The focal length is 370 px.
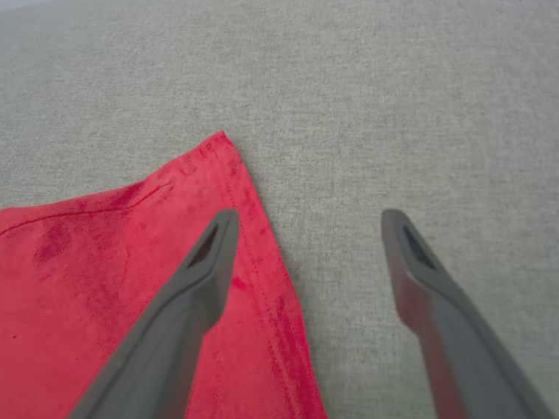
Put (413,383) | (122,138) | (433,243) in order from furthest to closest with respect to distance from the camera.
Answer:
(122,138), (433,243), (413,383)

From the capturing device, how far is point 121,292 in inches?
6.70

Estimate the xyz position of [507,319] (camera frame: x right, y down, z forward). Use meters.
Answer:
(0.091, 0.044, 0.139)

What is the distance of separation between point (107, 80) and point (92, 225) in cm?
12.6

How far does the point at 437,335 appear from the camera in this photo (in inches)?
2.77

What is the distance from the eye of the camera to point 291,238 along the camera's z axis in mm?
174

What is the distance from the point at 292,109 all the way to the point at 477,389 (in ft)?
0.583

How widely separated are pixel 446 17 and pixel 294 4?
11.2 centimetres

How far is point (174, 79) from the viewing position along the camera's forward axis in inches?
9.70

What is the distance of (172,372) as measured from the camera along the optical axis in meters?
0.068

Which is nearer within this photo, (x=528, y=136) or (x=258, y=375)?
(x=258, y=375)

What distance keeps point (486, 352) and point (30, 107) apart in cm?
31.4

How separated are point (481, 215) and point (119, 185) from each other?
0.625ft

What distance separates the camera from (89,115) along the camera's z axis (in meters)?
0.246

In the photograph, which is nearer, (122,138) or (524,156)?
(524,156)

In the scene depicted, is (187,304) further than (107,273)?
No

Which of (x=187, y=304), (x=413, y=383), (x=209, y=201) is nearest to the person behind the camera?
(x=187, y=304)

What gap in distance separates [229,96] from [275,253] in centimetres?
11.3

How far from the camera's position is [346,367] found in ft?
0.478

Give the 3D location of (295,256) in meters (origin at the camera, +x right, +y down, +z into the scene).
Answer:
(0.007, 0.022, 0.169)

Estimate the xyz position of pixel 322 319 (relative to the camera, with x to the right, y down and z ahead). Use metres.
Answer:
(0.018, 0.047, 0.155)

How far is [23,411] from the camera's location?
0.158 metres

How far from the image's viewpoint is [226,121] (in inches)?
8.52
